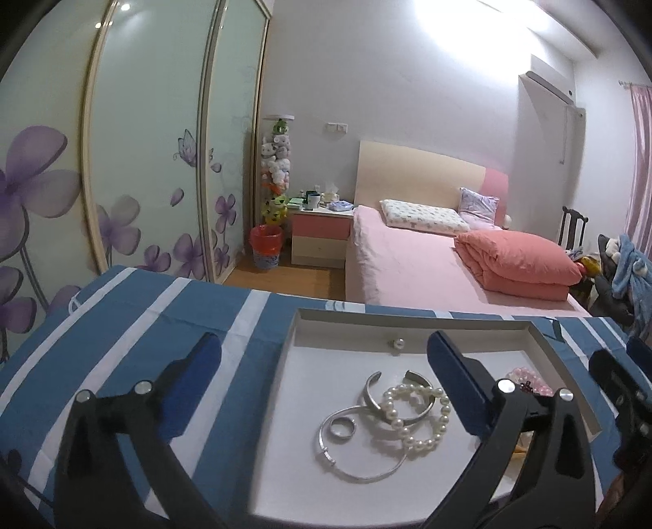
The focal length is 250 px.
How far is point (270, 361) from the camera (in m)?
0.230
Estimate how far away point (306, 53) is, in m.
1.533
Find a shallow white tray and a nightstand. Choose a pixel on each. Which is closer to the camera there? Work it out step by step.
Shallow white tray: pixel (331, 351), depth ≈ 24.8 cm
Nightstand: pixel (320, 232), depth ≈ 185.0 cm
Depths: 24.8 < 185.0
Closer to the camera: shallow white tray
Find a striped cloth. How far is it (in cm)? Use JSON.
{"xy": [137, 320], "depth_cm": 24.4}
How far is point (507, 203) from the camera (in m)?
1.931
